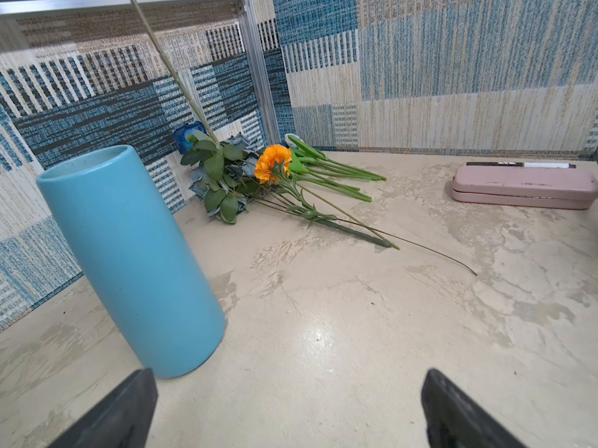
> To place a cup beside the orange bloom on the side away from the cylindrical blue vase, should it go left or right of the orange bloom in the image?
right
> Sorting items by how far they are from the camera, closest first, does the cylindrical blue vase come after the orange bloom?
no
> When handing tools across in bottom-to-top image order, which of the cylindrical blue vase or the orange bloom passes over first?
the cylindrical blue vase
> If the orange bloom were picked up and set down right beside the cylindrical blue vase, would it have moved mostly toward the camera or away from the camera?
toward the camera
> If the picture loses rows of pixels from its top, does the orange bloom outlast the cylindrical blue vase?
no
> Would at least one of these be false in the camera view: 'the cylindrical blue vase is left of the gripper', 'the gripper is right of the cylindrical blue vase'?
no
